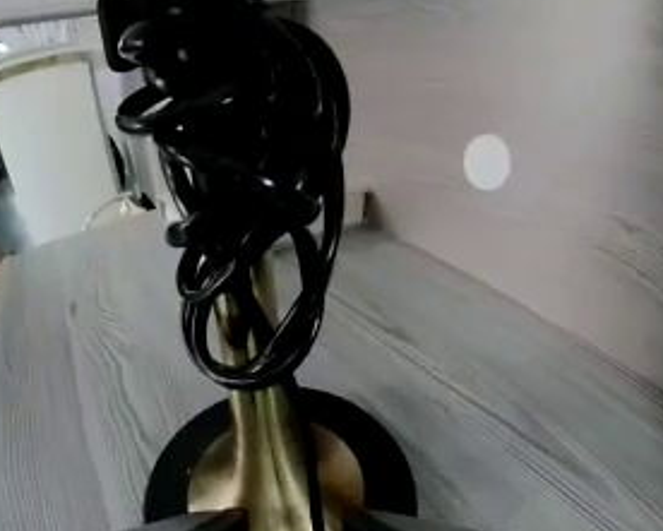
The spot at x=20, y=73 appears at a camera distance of 68 cm.
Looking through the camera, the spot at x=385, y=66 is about 39 cm away.
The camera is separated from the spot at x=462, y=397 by 23 cm.
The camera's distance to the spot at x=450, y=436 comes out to 21 cm.
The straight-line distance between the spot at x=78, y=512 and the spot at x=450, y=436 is 23 cm.
